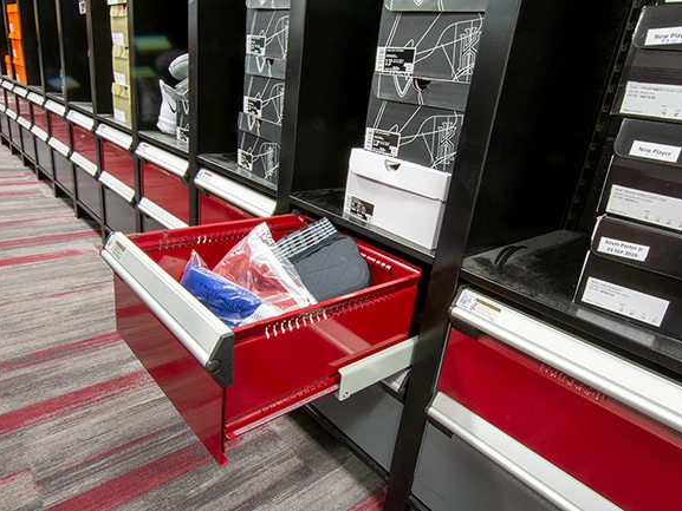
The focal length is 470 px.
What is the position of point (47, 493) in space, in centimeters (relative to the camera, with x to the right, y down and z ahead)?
(-77, 63, 120)

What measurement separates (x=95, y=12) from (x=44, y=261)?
4.33 ft

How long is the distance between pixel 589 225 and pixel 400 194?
1.77 ft

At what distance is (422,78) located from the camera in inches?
40.6

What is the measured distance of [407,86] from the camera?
3.49 feet

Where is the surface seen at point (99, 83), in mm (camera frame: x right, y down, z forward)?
(-1280, -916, 2442)

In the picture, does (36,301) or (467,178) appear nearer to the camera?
(467,178)

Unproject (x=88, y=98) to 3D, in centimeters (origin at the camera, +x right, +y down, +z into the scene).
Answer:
(-165, -103, 301)

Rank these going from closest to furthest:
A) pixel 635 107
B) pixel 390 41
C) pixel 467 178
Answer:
pixel 635 107 → pixel 467 178 → pixel 390 41

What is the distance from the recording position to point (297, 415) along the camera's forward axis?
160 centimetres

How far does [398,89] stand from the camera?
1080 millimetres

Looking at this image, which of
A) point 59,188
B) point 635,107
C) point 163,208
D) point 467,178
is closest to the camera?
point 635,107

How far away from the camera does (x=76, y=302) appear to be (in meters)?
2.11

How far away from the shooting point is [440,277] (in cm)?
99

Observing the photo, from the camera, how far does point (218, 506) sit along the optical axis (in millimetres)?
1231

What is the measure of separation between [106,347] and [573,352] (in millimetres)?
1688

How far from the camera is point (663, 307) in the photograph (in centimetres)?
75

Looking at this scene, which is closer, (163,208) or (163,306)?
(163,306)

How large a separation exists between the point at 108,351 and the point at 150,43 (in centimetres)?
137

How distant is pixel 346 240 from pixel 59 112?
8.93 ft

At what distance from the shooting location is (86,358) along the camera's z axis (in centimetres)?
175

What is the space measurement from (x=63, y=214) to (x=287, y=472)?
2.71 meters

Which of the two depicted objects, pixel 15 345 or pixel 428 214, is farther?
pixel 15 345
